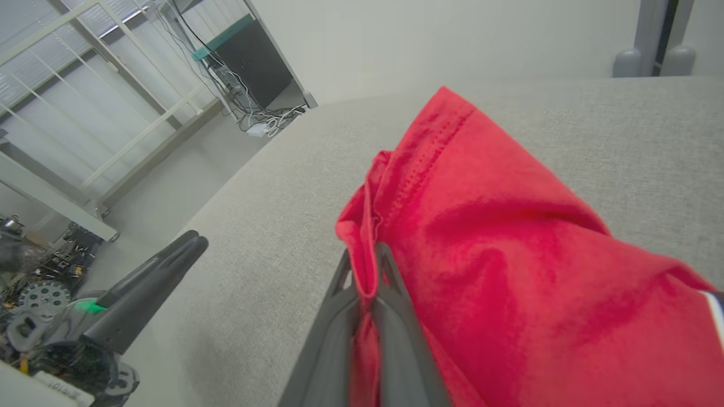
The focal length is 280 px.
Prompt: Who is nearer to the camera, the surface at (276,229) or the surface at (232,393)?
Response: Should be the surface at (232,393).

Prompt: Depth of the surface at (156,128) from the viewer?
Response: Looks like 205 centimetres.

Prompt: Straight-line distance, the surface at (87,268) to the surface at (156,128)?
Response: Roughly 109 centimetres.

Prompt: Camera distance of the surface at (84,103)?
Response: Around 175 centimetres.

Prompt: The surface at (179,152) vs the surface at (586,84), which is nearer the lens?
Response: Should be the surface at (586,84).

